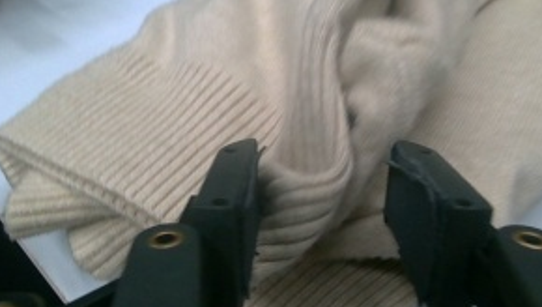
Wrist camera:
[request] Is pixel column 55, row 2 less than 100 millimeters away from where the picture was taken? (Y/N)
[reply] N.
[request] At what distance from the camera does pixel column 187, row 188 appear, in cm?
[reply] Approximately 13.6 centimeters.
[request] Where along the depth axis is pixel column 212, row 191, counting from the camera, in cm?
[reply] Approximately 8.1 centimeters.
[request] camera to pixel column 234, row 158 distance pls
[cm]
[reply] Approximately 9.6 centimeters.
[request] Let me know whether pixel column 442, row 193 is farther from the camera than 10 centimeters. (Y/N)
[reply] N.
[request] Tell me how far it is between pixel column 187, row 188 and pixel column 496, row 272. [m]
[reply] Approximately 0.097 meters.
